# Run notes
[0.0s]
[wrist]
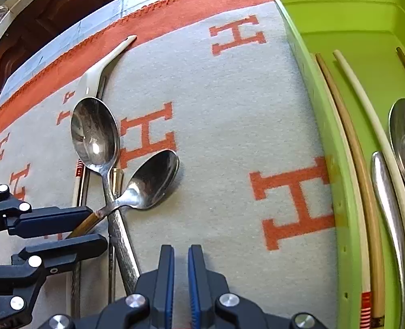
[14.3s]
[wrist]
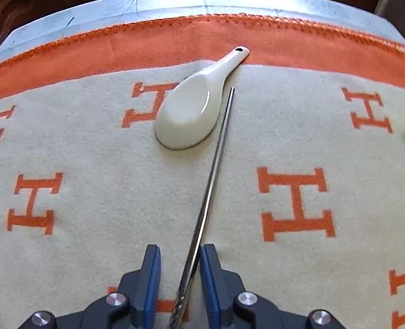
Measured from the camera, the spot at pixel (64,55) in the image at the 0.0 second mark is 29.6 cm away.
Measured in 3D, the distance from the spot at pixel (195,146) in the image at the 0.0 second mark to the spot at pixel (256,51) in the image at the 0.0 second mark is 9.2 cm.
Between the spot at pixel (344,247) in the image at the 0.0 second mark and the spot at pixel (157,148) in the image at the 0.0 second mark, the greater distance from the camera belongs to the spot at pixel (157,148) in the image at the 0.0 second mark.
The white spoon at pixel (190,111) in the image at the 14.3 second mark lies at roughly 15.1 cm from the camera.
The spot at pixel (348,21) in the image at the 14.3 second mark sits 25.6 cm from the camera.
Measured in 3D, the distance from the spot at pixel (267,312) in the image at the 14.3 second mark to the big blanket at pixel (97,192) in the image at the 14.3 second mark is 11.9 cm.
